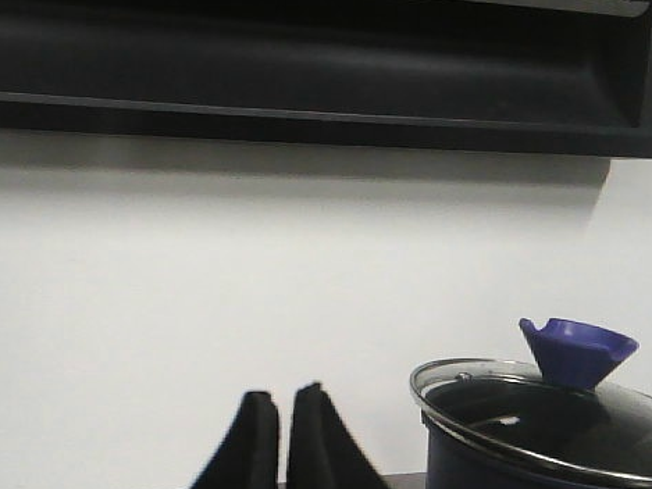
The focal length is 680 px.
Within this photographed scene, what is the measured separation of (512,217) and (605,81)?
0.142 meters

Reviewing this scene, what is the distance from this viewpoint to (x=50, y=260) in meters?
0.536

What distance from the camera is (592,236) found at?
683 mm

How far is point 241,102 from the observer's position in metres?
0.516

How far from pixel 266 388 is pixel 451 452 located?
0.940ft

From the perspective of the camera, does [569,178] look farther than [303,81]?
Yes

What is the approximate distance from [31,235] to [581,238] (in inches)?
19.71

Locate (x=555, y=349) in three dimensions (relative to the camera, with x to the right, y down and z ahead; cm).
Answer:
(11.8, 5.4, 36.4)

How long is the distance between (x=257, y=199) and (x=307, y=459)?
501mm

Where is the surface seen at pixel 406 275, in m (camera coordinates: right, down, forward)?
(0.073, 0.029, 0.630)

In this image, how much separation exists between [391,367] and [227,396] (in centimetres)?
15.4

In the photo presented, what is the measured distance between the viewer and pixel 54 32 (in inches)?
18.98

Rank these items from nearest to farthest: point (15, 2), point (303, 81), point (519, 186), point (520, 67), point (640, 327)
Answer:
point (15, 2) < point (303, 81) < point (520, 67) < point (519, 186) < point (640, 327)

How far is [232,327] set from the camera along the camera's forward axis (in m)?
0.588

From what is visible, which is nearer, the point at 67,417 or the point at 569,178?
the point at 67,417

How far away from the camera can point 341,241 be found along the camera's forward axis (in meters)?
0.608

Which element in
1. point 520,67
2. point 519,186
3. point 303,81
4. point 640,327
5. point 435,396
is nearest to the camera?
point 435,396

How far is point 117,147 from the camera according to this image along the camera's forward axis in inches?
21.36

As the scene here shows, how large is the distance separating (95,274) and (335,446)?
49.4 centimetres

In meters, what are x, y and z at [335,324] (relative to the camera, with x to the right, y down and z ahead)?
(0.009, 0.072, 0.616)

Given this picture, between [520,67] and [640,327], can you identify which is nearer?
[520,67]

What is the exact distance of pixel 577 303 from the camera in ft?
2.251

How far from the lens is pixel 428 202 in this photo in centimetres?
62.8
